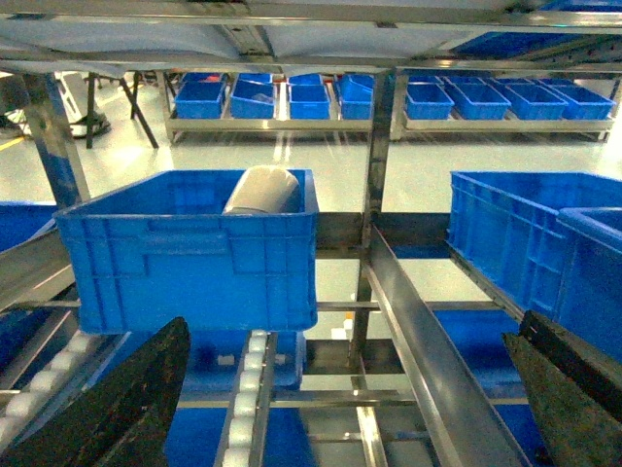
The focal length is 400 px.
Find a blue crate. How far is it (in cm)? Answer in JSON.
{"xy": [193, 253], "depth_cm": 47.4}
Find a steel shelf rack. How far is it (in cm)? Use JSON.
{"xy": [374, 166], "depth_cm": 85.0}
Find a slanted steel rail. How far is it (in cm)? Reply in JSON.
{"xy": [418, 341], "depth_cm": 52.1}
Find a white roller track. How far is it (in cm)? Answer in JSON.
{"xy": [249, 388], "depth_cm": 44.2}
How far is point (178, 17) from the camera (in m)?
0.299
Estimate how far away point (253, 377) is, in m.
0.458
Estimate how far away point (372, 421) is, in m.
0.960
